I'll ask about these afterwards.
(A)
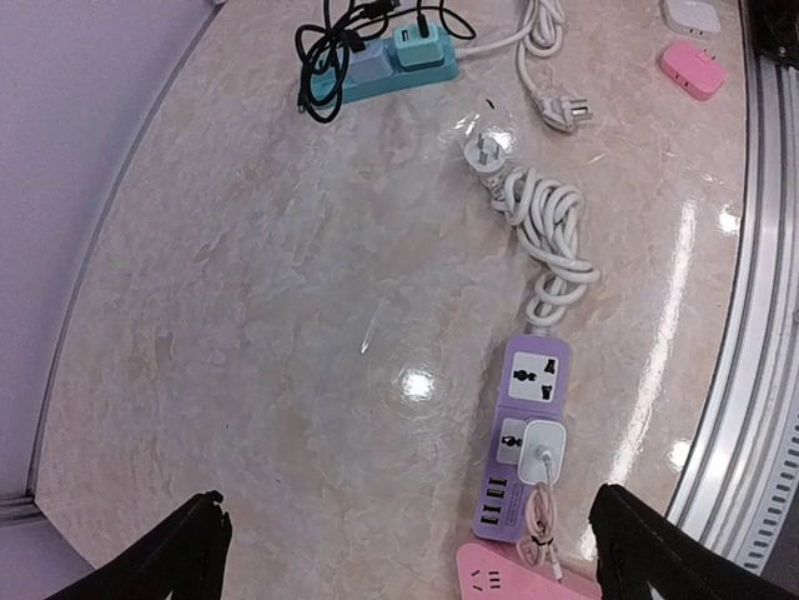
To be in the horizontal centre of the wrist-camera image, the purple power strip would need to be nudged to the left.
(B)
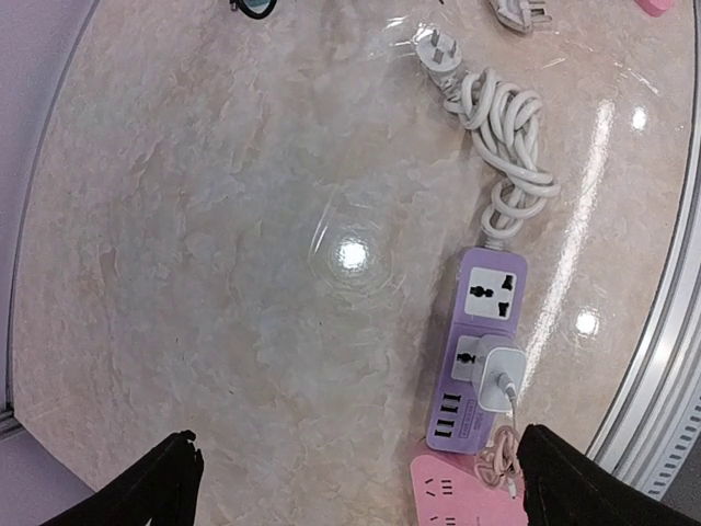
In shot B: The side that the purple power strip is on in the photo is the right.
